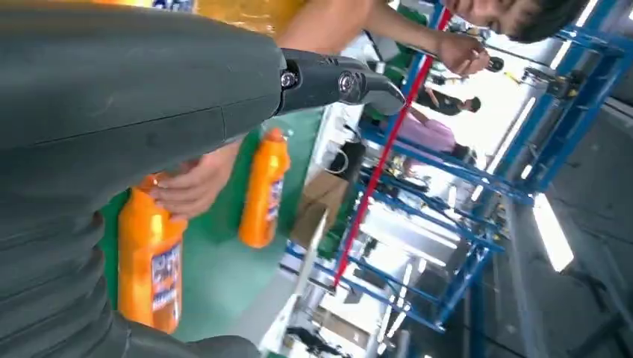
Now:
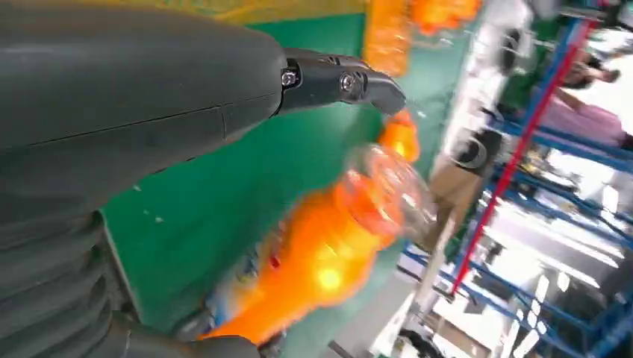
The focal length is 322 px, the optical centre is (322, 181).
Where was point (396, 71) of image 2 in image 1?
hidden
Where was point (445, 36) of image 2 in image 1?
hidden
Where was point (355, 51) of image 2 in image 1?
hidden
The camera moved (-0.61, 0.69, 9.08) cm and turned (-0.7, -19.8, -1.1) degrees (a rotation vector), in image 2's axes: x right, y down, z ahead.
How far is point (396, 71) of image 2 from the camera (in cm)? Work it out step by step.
Same point in image 1: hidden, so can't triangulate
Depth by eye ≈ 50.2 cm
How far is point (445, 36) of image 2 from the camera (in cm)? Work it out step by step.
Same point in image 1: hidden, so can't triangulate
Depth by eye ≈ 60.6 cm
